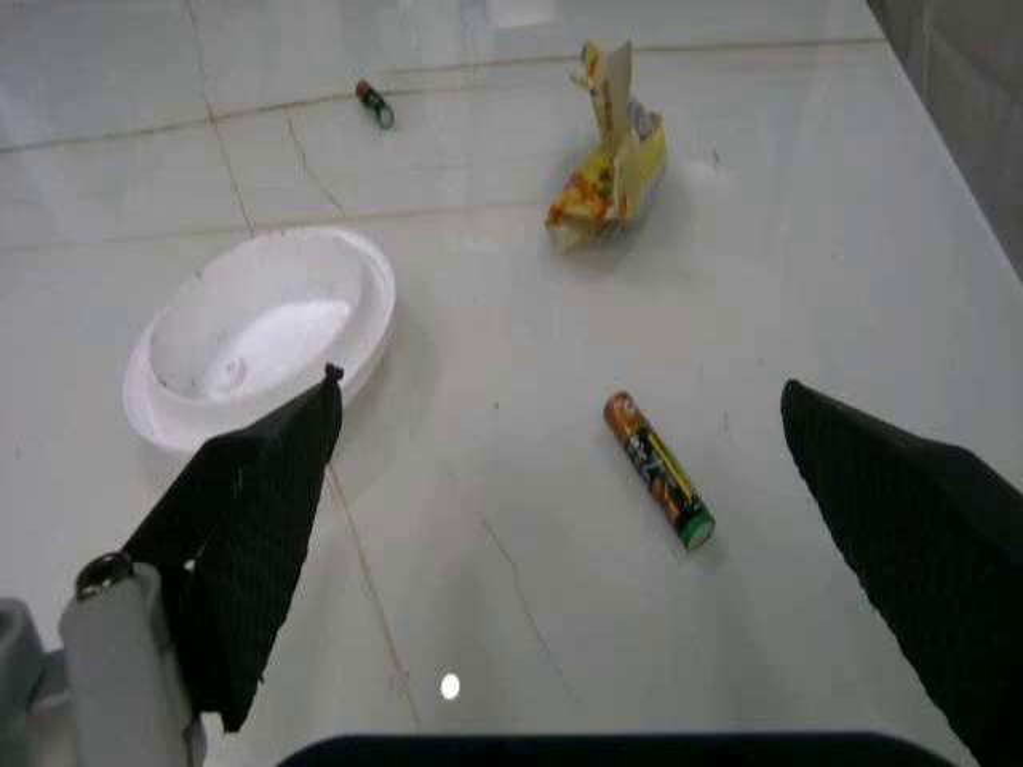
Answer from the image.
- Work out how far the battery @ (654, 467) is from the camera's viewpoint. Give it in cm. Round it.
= 16
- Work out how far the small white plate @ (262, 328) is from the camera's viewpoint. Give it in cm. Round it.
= 23
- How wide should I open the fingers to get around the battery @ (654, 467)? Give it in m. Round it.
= 0.01
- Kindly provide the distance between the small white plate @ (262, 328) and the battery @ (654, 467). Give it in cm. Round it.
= 18
